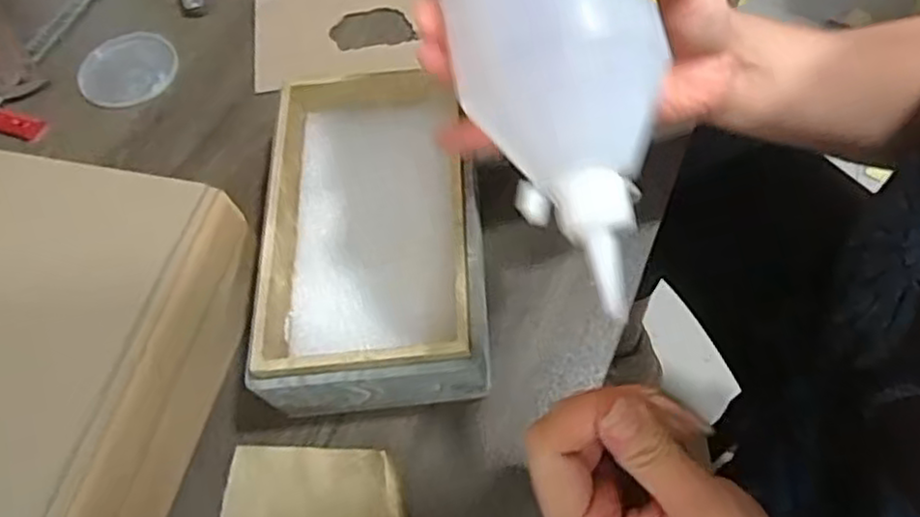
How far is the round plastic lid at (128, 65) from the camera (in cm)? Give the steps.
Edges: (78, 70), (178, 70)
Actual size ≈ 7.1 cm
Apparent size = 178 - 78 = 100 px
Focal length ≈ 690 px
Depth = focal length × actual size / apparent size = 690 × 7.1 / 100 = 49.0 cm
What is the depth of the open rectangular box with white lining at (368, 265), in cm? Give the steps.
Edges: (365, 74), (365, 411)
Actual size ≈ 18.7 cm
Apparent size = 411 - 74 = 337 px
Depth = focal length × actual size / apparent size = 690 × 18.7 / 337 = 38.3 cm
